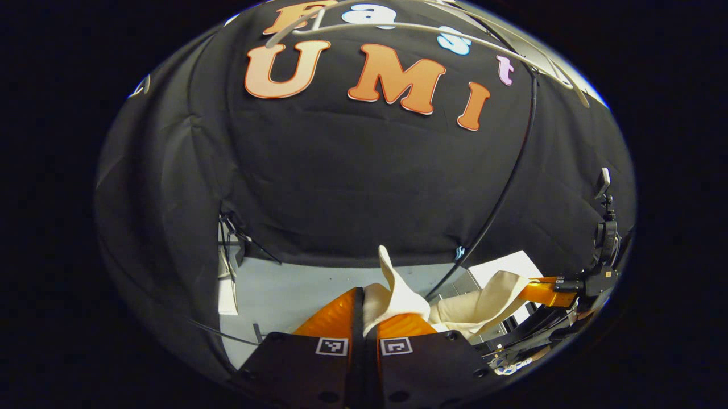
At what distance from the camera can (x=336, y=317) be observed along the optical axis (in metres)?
0.09

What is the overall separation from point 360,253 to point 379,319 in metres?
1.08

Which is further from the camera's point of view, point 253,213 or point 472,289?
point 253,213

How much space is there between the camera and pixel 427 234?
1.11 metres

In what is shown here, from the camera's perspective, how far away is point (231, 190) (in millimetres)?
666

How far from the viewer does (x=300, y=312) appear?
765 mm

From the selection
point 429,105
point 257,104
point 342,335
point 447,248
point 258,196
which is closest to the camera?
point 342,335

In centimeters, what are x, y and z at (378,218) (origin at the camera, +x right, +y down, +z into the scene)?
(7.6, 7.7, 95.3)

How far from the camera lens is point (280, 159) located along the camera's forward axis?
654 millimetres

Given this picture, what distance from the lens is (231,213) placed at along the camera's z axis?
725 millimetres

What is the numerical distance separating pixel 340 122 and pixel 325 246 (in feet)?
2.56

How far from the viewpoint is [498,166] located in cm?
84.5

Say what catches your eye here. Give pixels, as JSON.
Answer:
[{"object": "pale hanger", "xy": [413, 26]}, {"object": "cream garment", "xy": [398, 295]}]

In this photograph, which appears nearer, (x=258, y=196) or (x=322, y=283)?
(x=258, y=196)

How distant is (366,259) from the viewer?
1160 millimetres

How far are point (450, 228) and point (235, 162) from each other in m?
1.29

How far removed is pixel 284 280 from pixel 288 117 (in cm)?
96.3

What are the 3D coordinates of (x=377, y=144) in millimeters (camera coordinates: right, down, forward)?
(53, -278, 684)
